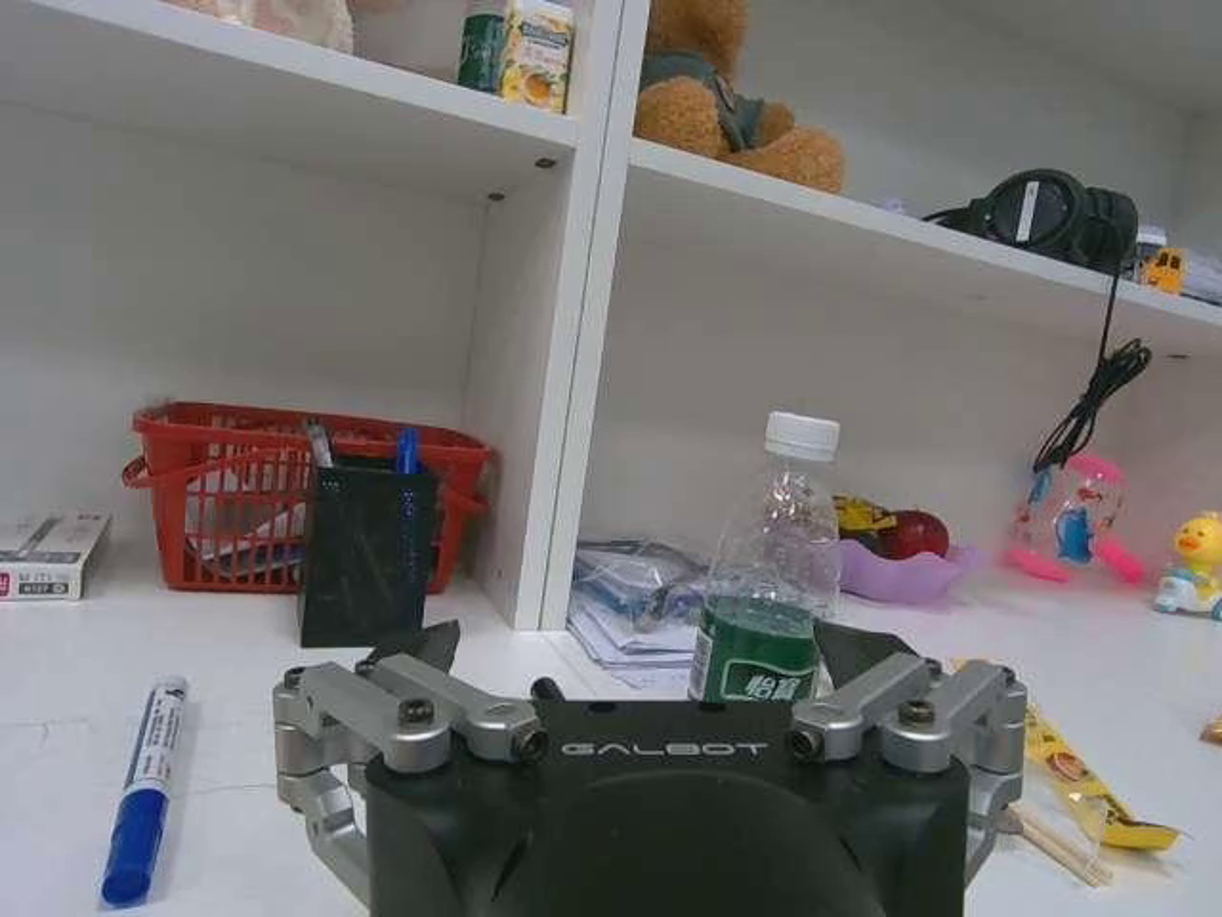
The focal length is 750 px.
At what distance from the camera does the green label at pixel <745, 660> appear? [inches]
approximately 13 in
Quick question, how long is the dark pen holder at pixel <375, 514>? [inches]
approximately 4 in
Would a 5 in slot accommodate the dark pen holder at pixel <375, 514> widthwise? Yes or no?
yes
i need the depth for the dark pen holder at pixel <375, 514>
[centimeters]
approximately 45 cm
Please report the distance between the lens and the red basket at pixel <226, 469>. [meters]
approximately 0.48 m
